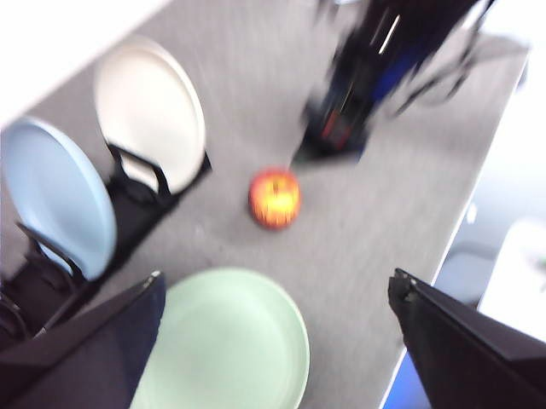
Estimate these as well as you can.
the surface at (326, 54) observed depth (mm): 756
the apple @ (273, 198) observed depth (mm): 488
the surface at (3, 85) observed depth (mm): 706
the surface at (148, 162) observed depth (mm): 527
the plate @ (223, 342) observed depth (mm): 446
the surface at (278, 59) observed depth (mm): 762
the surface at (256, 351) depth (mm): 435
